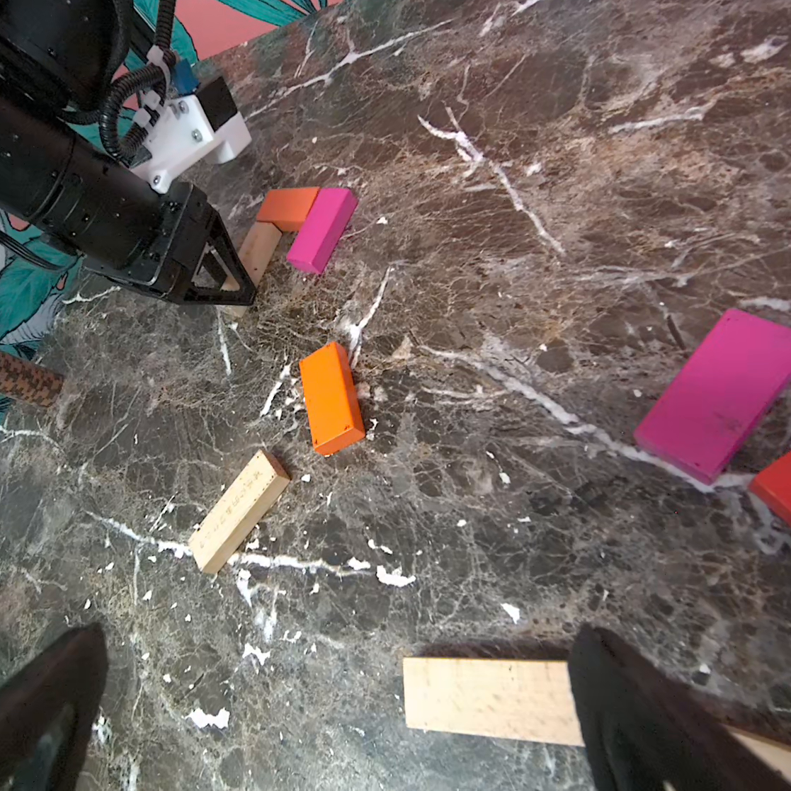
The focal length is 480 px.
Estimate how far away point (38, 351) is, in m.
0.594
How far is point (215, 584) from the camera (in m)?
0.303
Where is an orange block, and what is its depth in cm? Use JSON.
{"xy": [327, 379], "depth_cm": 29.3}
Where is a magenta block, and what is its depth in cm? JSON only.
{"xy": [327, 219], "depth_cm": 34.9}
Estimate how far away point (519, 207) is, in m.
0.279
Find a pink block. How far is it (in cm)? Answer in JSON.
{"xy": [729, 385], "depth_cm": 18.1}
